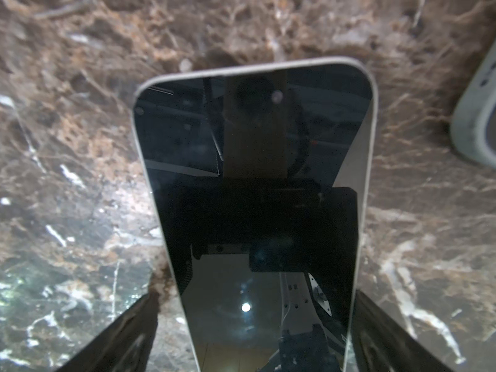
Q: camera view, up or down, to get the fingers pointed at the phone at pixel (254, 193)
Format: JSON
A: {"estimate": "up"}
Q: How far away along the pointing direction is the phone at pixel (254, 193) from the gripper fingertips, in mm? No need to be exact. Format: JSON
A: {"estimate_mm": 7}
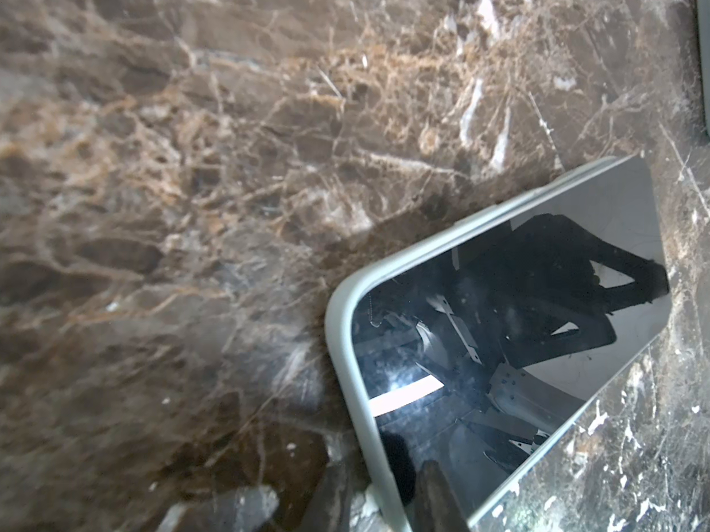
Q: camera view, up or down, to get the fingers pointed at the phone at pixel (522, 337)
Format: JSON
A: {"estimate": "up"}
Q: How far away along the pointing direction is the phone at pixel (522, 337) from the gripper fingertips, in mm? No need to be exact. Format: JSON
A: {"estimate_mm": 34}
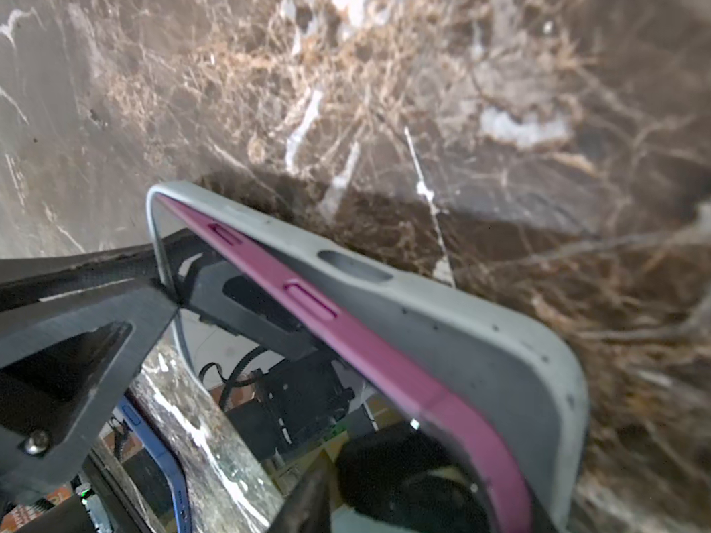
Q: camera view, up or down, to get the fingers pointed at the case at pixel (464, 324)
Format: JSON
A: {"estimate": "up"}
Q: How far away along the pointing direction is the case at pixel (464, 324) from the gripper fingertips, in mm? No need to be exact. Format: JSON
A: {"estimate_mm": 6}
